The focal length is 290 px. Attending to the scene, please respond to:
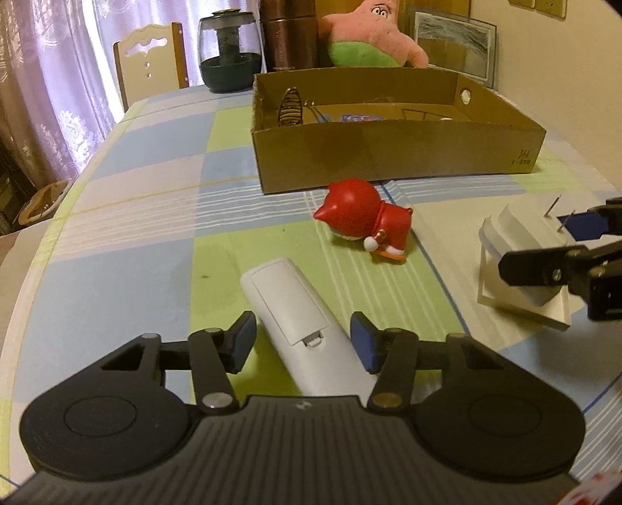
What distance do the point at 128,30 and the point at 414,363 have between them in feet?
5.261

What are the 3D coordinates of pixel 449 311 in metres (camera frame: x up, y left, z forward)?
(-0.044, -0.097, 0.174)

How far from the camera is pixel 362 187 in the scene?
20.0cm

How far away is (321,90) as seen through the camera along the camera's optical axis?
0.385 m

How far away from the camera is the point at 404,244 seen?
20.0 centimetres

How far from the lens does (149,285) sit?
0.195 meters

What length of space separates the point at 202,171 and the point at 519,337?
1.073 feet

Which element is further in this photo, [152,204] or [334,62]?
[334,62]

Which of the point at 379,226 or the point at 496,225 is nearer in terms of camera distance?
the point at 496,225

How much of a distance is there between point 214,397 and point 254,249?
16.0cm

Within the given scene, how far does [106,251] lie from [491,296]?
0.315 metres

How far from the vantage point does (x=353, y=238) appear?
20.4 cm

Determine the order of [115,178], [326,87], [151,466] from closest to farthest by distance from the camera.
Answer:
1. [151,466]
2. [115,178]
3. [326,87]

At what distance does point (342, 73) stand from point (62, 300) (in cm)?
44.0

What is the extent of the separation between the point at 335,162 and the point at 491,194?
0.551ft

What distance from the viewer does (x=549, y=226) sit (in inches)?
4.75

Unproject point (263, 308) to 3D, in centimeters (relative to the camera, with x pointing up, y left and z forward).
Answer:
(-3.4, 2.2, 15.8)

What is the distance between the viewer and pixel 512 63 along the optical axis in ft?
1.412

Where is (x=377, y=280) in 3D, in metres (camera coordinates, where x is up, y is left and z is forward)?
(-0.023, -0.051, 0.194)

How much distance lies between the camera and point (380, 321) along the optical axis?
0.173 metres

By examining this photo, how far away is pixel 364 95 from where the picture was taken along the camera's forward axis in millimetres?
396

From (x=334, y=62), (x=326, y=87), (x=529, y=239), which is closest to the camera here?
(x=529, y=239)

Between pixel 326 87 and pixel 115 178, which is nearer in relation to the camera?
pixel 115 178
